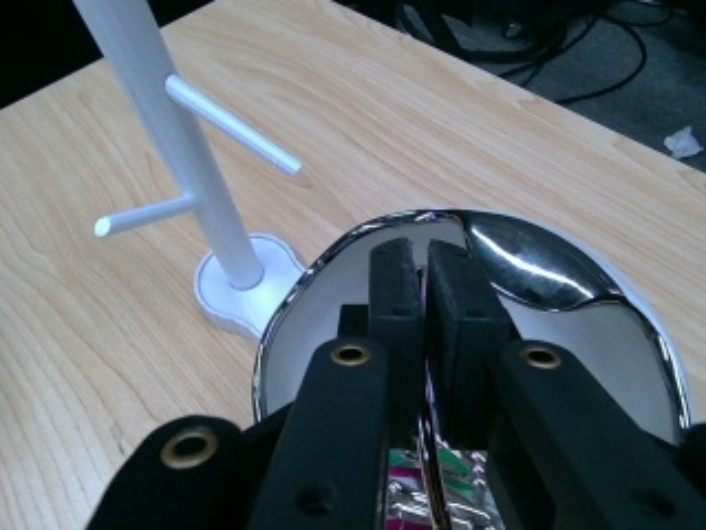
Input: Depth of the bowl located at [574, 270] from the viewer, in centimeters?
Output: That's 13.0 cm.
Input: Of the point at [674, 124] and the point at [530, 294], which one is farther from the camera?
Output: Looks like the point at [674, 124].
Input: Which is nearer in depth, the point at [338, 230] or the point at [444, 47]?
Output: Going with the point at [338, 230].
